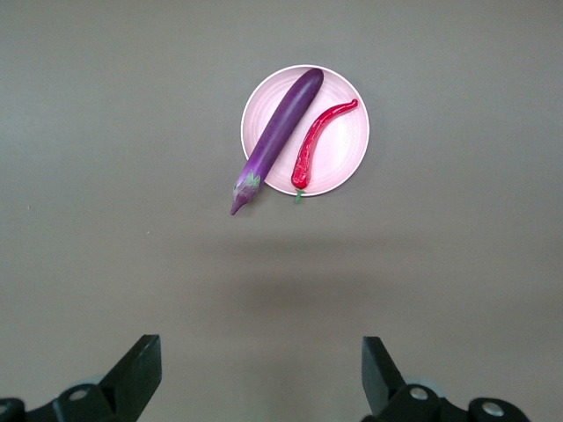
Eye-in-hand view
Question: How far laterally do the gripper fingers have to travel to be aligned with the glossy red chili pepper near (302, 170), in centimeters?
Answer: 3.7 centimeters right

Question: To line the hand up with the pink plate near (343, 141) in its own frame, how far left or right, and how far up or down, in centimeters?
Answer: 10.2 centimeters right; 14.4 centimeters up

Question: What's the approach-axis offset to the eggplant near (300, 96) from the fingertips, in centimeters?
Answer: 35.3 centimeters

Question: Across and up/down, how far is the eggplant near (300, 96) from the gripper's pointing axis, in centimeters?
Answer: 3.3 centimeters right; 20.6 centimeters up

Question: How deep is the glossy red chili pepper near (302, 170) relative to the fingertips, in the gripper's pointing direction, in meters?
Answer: 0.366 meters

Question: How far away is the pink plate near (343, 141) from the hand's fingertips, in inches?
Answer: 16.5 inches

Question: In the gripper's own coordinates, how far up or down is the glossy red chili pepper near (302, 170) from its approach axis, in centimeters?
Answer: 9.7 centimeters up

